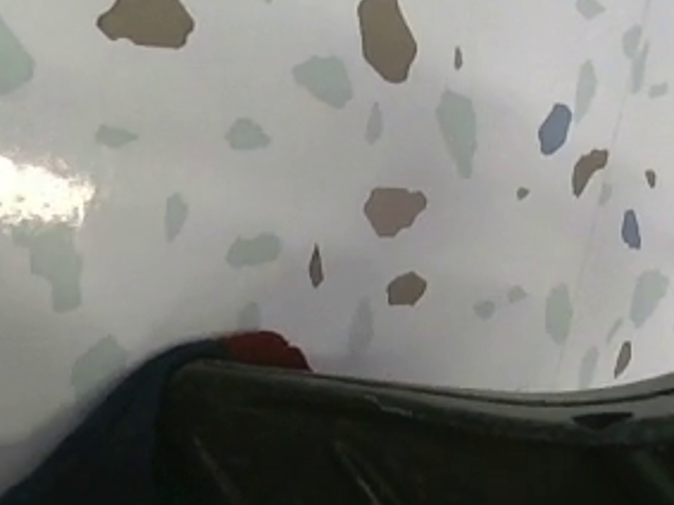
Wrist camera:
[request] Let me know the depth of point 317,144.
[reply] Point 317,144 has a depth from the camera of 20.3 centimetres.
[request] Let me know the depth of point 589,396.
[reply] Point 589,396 has a depth from the camera of 16.6 centimetres.
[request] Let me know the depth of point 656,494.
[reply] Point 656,494 has a depth from the camera of 14.5 centimetres.
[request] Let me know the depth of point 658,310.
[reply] Point 658,310 has a depth from the camera of 32.3 centimetres.
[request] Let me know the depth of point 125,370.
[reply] Point 125,370 has a depth from the camera of 17.4 centimetres.
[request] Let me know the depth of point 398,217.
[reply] Point 398,217 has a depth from the camera of 22.4 centimetres.
